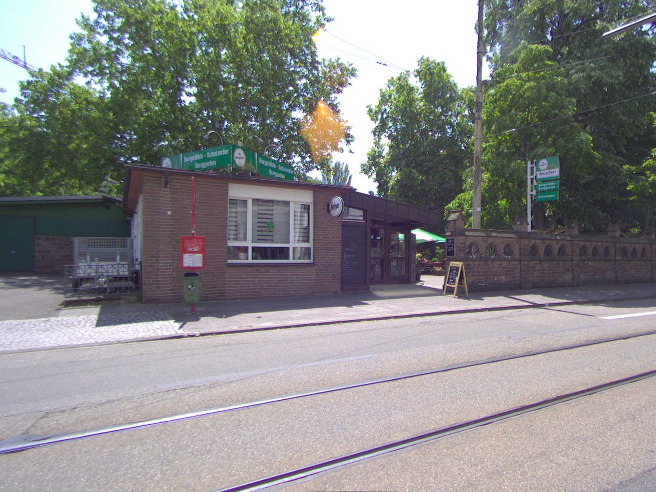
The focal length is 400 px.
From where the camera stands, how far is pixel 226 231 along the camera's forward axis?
12.1 metres

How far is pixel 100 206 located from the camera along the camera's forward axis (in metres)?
22.7

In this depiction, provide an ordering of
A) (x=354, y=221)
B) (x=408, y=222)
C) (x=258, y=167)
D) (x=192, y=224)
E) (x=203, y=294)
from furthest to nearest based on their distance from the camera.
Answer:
(x=408, y=222) → (x=354, y=221) → (x=258, y=167) → (x=203, y=294) → (x=192, y=224)

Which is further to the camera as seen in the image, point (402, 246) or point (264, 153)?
point (402, 246)

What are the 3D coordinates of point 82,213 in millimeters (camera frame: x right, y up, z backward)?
(-12939, 1646, -22260)

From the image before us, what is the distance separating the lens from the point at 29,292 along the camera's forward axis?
40.2 feet

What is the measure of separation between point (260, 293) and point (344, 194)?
4.29m

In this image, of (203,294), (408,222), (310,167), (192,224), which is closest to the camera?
(192,224)

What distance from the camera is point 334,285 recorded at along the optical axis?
13.2 m

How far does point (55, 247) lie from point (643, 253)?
30743 mm

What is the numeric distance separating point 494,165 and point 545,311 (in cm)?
917

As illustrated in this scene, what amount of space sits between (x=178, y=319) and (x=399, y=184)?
34.1 metres

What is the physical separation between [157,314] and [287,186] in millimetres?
5413

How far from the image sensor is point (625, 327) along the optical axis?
7834 mm

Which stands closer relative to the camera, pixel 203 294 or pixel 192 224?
pixel 192 224

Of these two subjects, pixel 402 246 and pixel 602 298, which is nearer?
pixel 602 298

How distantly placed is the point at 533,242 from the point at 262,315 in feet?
40.9

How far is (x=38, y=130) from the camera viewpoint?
21.8 metres

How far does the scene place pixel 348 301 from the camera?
11.3 m

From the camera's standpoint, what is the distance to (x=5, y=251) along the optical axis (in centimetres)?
2097

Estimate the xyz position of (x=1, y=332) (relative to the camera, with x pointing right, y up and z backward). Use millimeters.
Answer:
(-5861, -1496, -7657)

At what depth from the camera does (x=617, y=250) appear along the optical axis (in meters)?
19.1

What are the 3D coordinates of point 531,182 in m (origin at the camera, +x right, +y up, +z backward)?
(8.70, 2.64, -16.78)
